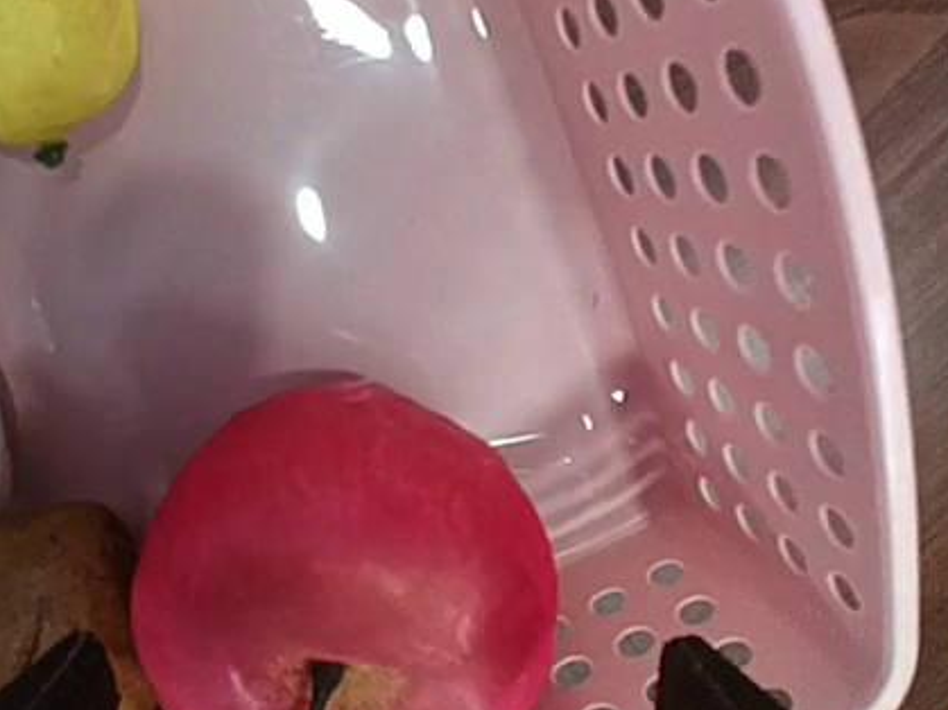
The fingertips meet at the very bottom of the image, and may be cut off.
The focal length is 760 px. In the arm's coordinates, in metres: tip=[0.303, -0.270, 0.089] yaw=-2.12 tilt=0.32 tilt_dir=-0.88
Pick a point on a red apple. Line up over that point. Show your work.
Red apple: at (345, 600)
Spot straight below the gripper: (377, 640)
Error right in the picture: about -0.004 m
Error up in the picture: about 0.007 m
Picture right, in the arm's axes = (cos(yaw), sin(yaw)) = (cos(-2.12), sin(-2.12)) = (-0.522, -0.853)
Picture up, in the arm's axes = (-sin(yaw), cos(yaw)) = (0.853, -0.522)
Move = error right * picture right + error up * picture up = -0.004 * (-0.522, -0.853) + 0.007 * (0.853, -0.522) = (0.008, 0.000) m
Target = tip + move = (0.303, -0.270) + (0.008, 0.000) = (0.311, -0.270) m
Length of the move = sqrt(0.008^2 + 0.000^2) = 0.008 m
Lined up to begin with (within 0.02 m)? 0.008 < 0.02, so yes
